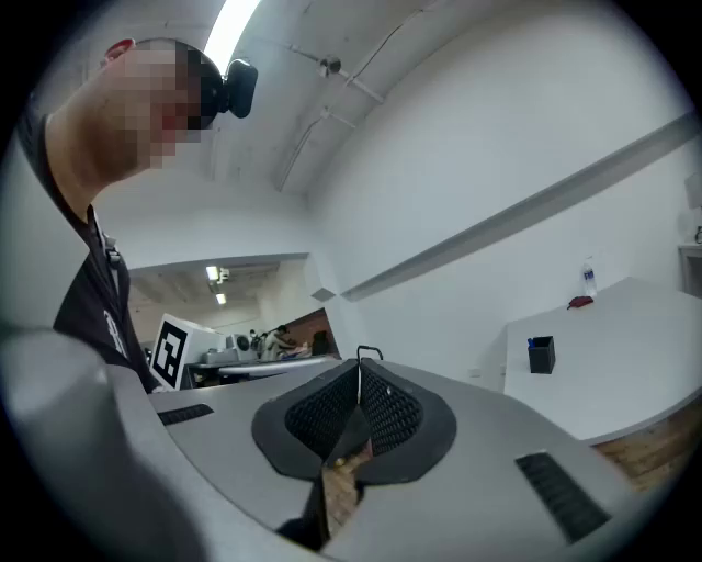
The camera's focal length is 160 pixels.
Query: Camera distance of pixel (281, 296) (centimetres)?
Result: Roughly 344.4 centimetres from the viewpoint.
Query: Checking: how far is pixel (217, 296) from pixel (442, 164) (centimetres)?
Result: ~532.7 centimetres
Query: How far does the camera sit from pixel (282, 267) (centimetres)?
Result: The depth is 324.6 centimetres.
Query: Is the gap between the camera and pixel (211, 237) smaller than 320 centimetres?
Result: yes
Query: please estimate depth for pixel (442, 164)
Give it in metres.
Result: 0.917 metres or so.
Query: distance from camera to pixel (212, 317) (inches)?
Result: Somewhere near 140.0 inches.
